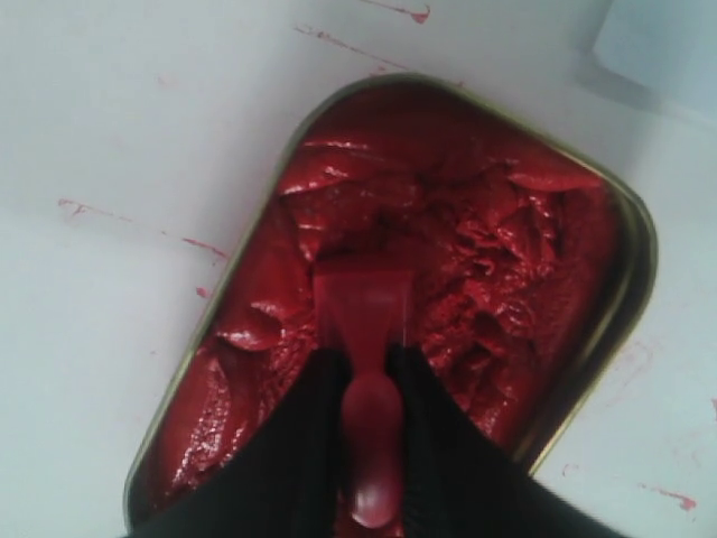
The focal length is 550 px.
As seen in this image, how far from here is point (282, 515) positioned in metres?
0.062

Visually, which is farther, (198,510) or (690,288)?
(690,288)

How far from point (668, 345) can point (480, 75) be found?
0.262 ft

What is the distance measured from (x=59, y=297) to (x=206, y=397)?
0.134 feet

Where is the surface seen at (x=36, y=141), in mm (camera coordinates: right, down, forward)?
(-67, -21, 117)

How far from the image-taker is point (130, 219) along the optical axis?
0.122 meters

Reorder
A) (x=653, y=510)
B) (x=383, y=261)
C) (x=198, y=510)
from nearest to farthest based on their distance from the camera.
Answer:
(x=198, y=510), (x=383, y=261), (x=653, y=510)

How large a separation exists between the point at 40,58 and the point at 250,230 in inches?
2.10

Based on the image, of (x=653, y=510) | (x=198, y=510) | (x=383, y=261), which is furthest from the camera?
(x=653, y=510)

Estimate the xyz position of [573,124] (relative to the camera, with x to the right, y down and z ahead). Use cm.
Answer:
(4.6, -2.5, 11.8)

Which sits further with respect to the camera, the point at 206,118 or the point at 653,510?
the point at 653,510

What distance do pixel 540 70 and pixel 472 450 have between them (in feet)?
0.252

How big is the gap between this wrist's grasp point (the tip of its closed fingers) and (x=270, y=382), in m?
0.021

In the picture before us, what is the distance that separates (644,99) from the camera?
0.382 feet

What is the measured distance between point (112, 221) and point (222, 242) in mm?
24

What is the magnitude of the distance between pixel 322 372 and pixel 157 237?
1.98 inches

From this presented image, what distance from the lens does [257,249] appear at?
0.391 feet

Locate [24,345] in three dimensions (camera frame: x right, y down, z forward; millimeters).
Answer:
(-78, 24, 131)

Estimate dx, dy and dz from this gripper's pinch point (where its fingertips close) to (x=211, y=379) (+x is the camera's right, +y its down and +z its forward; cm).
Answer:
(-3.4, -0.2, 0.3)

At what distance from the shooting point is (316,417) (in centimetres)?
8.8

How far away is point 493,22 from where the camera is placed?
0.364ft

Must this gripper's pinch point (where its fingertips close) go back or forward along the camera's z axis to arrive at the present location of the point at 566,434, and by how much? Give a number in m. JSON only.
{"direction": "forward", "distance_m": 0.021}

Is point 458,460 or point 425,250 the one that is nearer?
point 458,460

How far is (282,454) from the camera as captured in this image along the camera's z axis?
77mm

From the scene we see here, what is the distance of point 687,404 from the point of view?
13.9cm

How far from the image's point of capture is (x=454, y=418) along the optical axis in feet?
0.286

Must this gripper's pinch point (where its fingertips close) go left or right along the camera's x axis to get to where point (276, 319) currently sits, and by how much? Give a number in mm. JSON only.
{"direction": "left", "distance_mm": 19}
